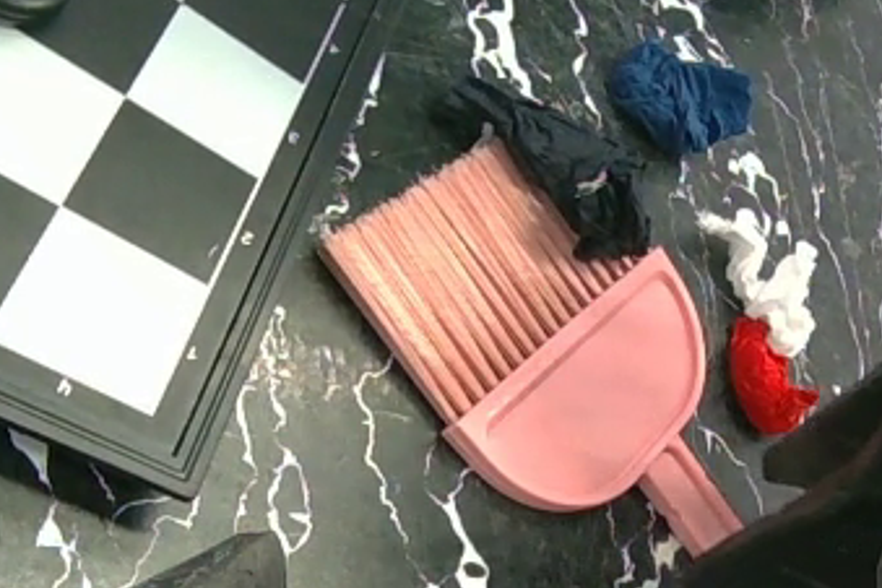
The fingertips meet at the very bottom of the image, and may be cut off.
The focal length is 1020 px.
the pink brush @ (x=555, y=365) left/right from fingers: left 0.4 in
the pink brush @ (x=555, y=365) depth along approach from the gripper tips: 5.6 in
